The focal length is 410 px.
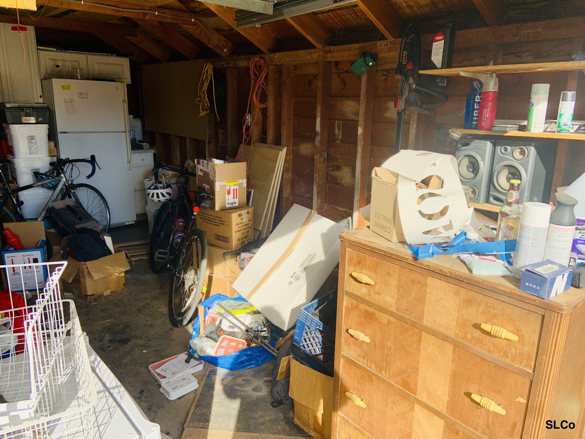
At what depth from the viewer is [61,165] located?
4258mm

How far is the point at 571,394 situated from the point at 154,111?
579 centimetres

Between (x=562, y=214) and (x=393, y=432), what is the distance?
108 centimetres

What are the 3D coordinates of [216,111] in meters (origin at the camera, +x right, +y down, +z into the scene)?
(-0.84, -1.19, 4.53)

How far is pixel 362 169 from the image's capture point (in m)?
3.06

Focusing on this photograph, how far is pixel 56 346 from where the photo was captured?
1185 millimetres

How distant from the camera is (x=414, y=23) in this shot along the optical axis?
2.48 meters

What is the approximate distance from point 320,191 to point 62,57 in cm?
349

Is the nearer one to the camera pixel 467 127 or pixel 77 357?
pixel 77 357

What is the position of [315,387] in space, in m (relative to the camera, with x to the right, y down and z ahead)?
(0.11, 0.85, 2.07)

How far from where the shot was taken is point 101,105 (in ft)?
15.9

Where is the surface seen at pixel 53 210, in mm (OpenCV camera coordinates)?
(-2378, -89, 4102)

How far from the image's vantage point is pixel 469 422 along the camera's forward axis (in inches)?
57.3

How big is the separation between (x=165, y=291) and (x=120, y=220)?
1.99 metres

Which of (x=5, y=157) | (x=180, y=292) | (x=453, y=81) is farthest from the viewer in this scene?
(x=5, y=157)

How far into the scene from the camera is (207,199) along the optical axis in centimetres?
345

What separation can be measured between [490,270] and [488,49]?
146 centimetres

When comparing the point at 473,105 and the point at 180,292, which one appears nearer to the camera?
the point at 473,105

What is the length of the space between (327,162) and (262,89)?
108 centimetres

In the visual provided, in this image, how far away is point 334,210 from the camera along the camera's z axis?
3.44 meters

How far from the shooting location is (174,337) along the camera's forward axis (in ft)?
9.79

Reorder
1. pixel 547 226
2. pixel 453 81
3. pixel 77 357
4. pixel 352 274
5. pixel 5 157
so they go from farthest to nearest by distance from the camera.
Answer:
pixel 5 157 > pixel 453 81 > pixel 352 274 > pixel 547 226 > pixel 77 357

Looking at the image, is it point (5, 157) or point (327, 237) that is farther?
point (5, 157)
